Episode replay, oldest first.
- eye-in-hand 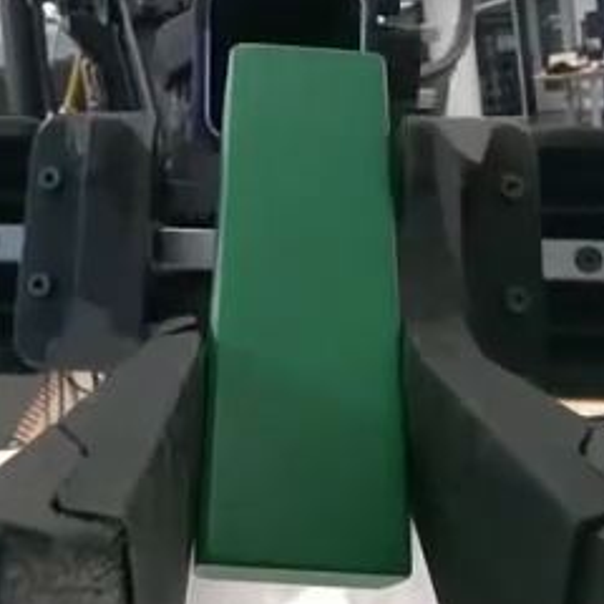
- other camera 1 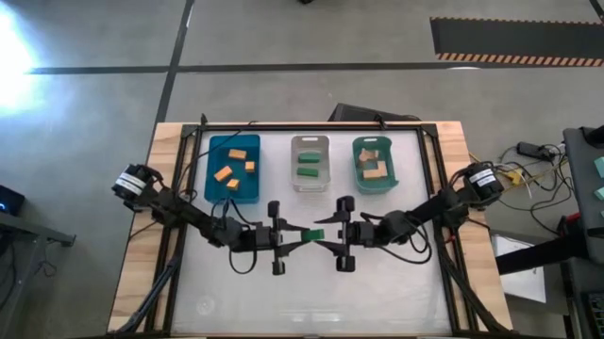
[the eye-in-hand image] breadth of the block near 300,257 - 0.024 meters
